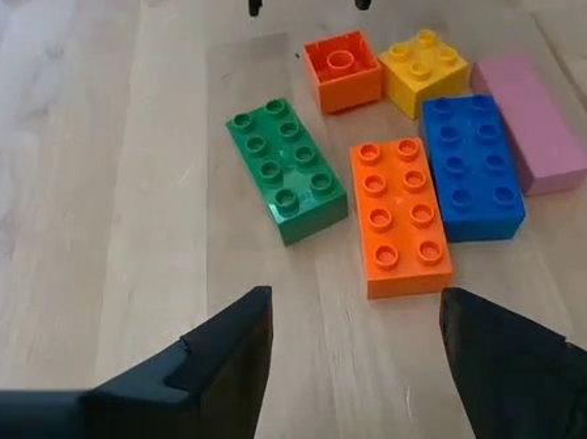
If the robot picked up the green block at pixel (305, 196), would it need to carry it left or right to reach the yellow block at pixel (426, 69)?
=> right
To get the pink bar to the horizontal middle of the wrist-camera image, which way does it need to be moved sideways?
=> left
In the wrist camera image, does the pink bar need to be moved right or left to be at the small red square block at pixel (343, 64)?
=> left
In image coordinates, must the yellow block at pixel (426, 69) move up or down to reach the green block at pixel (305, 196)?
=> down
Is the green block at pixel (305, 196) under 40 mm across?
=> yes
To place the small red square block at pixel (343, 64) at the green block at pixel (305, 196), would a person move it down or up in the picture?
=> down
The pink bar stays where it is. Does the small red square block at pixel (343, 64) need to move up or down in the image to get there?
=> down
